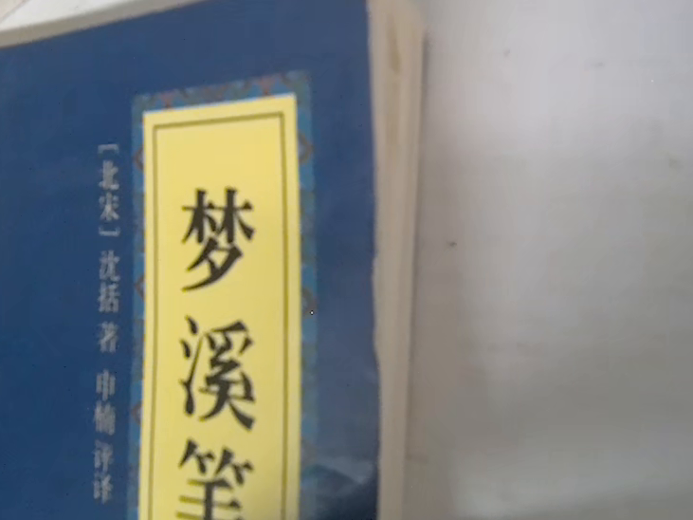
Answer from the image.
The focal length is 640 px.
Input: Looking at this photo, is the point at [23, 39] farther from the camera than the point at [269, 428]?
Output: Yes
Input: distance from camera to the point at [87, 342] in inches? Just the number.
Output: 4
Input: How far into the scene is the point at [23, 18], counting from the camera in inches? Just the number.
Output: 5
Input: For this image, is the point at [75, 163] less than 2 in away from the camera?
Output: No
